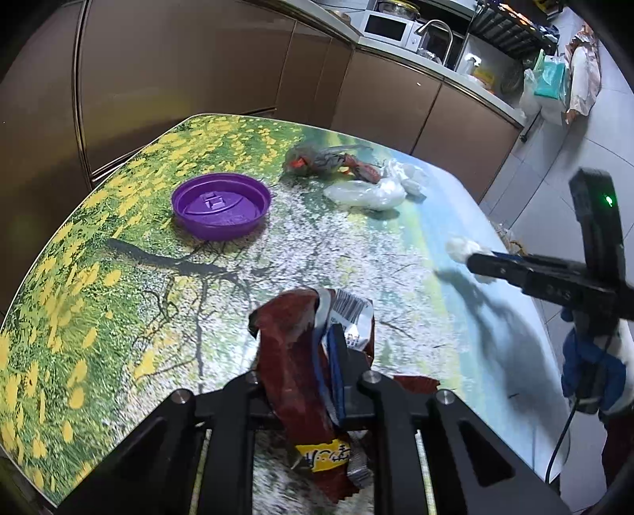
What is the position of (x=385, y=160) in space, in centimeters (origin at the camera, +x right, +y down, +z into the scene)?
(12.8, -18.9, 39.1)

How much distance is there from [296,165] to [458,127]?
1.101 m

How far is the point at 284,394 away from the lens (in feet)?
0.239

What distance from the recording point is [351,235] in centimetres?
22.3

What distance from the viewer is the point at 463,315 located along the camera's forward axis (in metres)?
0.189

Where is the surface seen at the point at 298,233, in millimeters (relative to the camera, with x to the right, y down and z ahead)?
(-14, -29, 207)

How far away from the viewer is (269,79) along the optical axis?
0.517 meters

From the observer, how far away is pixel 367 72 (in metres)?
0.882

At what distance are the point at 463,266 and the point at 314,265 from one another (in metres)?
0.176

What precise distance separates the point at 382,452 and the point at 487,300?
23.8 centimetres

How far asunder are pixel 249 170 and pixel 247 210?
86 millimetres

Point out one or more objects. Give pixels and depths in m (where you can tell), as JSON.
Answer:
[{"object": "crumpled dark red snack wrapper", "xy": [293, 356], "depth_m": 0.083}, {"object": "white microwave", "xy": [386, 26]}, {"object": "counter", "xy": [356, 253], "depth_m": 0.207}]

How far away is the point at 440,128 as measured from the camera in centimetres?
92.1

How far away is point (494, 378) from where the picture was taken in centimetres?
15.0

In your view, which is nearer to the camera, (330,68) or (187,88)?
(187,88)

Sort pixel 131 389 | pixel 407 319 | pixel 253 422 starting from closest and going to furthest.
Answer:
pixel 253 422, pixel 131 389, pixel 407 319

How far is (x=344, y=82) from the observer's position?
0.962m

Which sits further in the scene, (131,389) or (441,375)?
(441,375)
